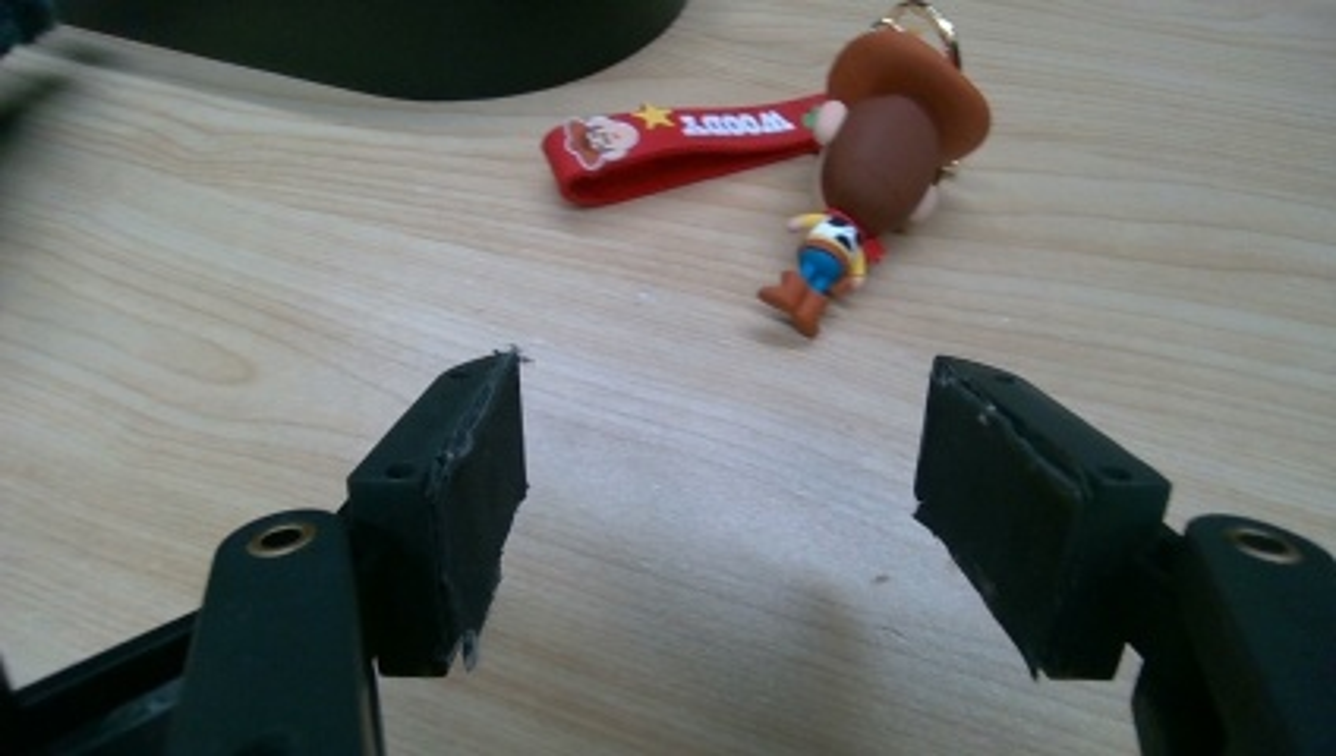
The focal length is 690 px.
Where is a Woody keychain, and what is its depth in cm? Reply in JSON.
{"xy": [893, 121], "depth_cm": 15.3}
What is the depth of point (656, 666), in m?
0.115
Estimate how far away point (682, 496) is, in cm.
13.2
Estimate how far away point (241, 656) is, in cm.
5.1
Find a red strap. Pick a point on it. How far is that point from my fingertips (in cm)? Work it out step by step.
Where the fingertips would meet: pixel (721, 417), depth ≈ 11.2 cm
Red strap: pixel (625, 155), depth ≈ 16.4 cm
Ahead = object depth − fingertip depth = 16.4 − 11.2 = 5.2 cm
Right of the fingertips ≈ -1.9 cm
Down from the fingertips ≈ -6.0 cm
Distance = √(ahead² + right² + down²) = √(5.2² + (-1.9)² + (-6.0)²) = 8.2 cm
